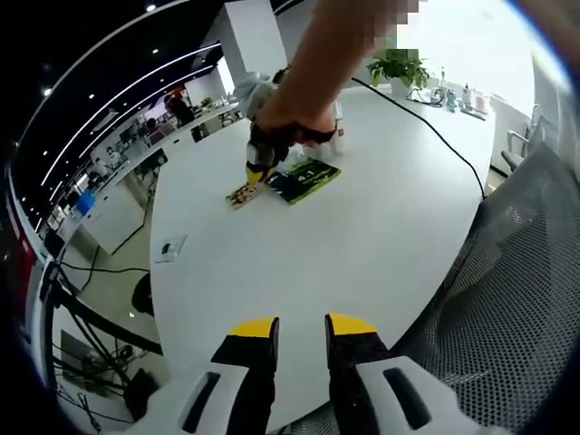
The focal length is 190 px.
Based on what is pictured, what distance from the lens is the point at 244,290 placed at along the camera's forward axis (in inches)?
8.53

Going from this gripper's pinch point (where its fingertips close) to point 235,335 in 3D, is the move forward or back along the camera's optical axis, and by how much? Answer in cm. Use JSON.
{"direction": "back", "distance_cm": 4.5}

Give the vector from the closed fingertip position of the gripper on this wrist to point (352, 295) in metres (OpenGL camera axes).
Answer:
(0.058, -0.019, -0.060)

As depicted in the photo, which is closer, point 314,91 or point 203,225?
point 314,91

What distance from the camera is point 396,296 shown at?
17.1cm

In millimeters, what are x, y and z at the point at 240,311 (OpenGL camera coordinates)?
(-67, -95, -199)

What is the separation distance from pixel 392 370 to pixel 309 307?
14.0cm

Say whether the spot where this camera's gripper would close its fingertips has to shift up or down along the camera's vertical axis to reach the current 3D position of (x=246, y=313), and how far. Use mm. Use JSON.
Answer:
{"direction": "down", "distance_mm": 44}

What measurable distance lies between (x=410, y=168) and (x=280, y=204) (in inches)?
10.03

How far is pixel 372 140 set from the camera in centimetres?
41.4

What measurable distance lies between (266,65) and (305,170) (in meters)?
2.850

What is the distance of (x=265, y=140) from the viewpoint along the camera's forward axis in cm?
25.3

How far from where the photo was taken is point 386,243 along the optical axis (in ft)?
0.712

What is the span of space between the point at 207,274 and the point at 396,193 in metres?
0.310

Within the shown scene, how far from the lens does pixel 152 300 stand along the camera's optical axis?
0.749ft

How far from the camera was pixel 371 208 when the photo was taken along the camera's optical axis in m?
0.261

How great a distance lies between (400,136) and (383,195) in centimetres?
27.0

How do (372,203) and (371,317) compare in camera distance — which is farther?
(372,203)

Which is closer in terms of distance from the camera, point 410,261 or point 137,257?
point 410,261

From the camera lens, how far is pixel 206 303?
213 mm

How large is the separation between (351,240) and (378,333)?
0.386 feet

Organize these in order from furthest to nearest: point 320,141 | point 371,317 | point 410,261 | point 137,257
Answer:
1. point 137,257
2. point 320,141
3. point 410,261
4. point 371,317

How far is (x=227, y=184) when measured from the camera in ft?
1.341

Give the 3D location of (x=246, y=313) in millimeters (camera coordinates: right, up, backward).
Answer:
(-59, -95, -196)

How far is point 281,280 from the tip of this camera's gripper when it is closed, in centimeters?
9.4

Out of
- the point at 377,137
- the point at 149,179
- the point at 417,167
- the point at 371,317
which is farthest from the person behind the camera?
the point at 149,179

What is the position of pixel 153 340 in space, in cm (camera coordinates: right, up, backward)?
(-102.8, -78.7, -88.2)
